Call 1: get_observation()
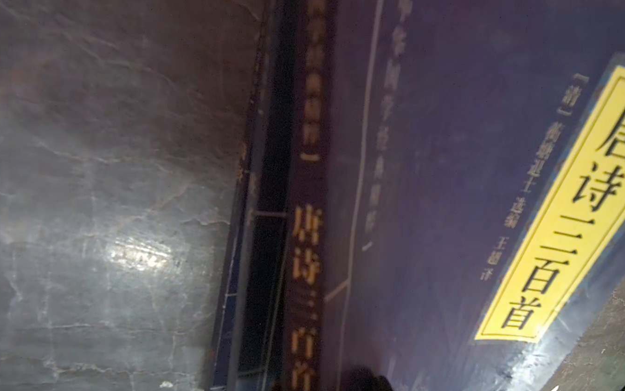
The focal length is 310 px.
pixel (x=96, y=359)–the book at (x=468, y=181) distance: 16 cm
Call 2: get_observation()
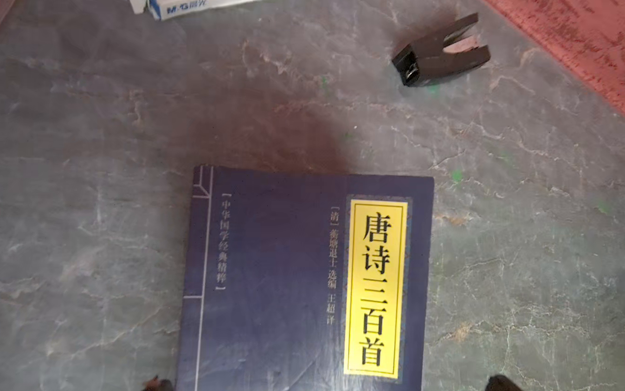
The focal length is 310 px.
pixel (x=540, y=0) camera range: 38 cm
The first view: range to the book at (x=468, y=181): 8 cm
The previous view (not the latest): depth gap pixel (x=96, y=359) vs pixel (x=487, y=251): 4 cm
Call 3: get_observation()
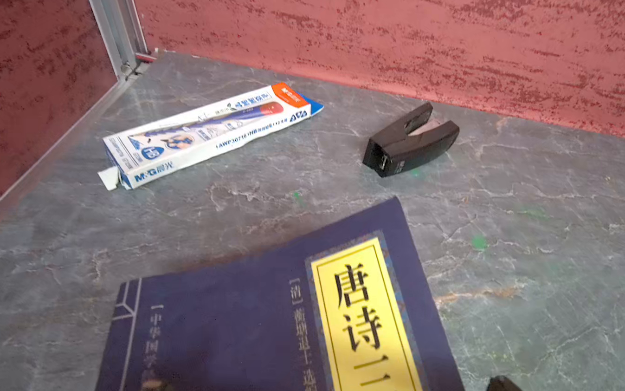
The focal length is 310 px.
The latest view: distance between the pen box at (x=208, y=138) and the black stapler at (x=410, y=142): 18 cm
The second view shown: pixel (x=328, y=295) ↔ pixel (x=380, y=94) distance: 20 cm
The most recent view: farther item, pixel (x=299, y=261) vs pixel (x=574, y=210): pixel (x=574, y=210)
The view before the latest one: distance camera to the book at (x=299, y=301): 17 cm
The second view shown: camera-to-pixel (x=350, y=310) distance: 17 cm
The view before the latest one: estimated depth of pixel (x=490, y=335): 29 cm
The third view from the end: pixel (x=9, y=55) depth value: 10 cm
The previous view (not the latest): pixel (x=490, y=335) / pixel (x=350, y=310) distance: 21 cm
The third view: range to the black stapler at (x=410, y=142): 29 cm
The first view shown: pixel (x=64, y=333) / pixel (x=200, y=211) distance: 7 cm
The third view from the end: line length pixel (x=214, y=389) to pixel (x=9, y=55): 14 cm
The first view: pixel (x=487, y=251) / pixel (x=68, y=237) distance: 14 cm
